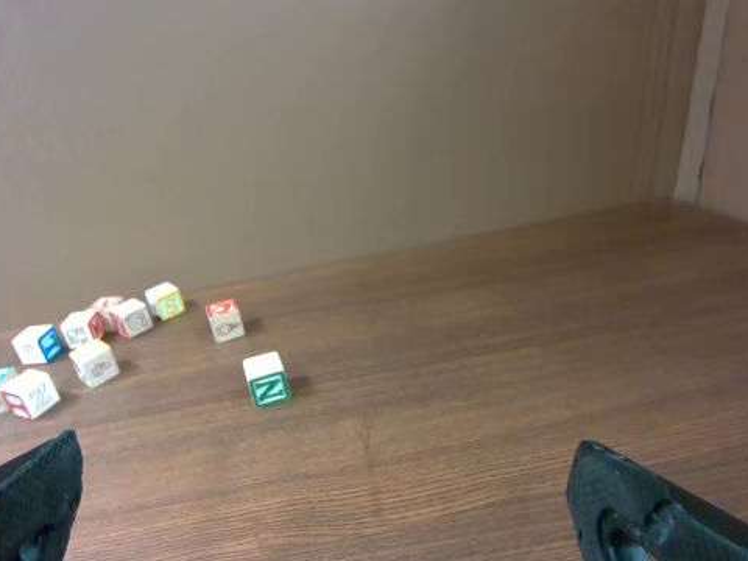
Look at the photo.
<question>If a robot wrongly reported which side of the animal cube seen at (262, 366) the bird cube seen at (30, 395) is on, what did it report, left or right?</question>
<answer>right</answer>
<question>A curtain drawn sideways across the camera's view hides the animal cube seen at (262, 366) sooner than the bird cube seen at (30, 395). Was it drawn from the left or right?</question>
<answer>right</answer>
